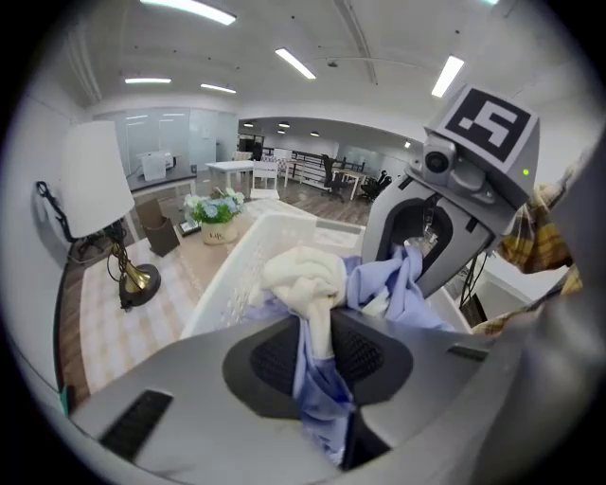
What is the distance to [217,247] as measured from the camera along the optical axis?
413mm

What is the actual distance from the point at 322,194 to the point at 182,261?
3.735m

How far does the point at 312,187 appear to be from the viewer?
4.271 metres

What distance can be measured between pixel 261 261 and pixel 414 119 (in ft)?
14.691

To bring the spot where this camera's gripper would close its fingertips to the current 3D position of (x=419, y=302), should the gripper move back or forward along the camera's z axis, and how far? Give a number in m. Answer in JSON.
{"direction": "back", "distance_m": 0.029}

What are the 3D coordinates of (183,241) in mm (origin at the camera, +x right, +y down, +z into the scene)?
(-459, 13, 396)

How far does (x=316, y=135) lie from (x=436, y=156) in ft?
17.673

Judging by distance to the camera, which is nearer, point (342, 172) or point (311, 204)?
point (311, 204)

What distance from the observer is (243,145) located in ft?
13.212

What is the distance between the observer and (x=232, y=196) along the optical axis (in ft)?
1.299

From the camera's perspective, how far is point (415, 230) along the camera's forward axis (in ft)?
0.436

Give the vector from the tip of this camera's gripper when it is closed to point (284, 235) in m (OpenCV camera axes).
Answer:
(-0.058, -0.057, 0.130)

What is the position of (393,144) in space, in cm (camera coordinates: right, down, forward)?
(253.0, -297.6, 373.2)

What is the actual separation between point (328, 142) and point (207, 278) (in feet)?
17.070

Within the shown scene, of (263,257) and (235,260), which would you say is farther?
(263,257)

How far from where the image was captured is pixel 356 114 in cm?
294.9

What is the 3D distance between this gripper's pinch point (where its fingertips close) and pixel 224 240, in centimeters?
44.6

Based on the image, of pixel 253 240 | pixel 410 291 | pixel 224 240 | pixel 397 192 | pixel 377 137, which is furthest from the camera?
pixel 377 137

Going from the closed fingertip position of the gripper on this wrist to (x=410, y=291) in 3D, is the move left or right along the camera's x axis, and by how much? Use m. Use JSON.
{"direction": "right", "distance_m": 0.062}

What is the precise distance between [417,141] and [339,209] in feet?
9.002

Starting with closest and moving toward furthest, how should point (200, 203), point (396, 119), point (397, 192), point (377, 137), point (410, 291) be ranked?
point (410, 291)
point (397, 192)
point (200, 203)
point (396, 119)
point (377, 137)

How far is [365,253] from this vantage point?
121mm

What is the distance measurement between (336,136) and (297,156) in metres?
1.482

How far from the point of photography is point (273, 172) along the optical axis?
195.9cm

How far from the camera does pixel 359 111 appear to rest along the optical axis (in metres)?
2.879

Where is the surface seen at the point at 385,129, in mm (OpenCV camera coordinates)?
(1816, -2748, 2873)

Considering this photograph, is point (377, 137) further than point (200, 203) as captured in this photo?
Yes
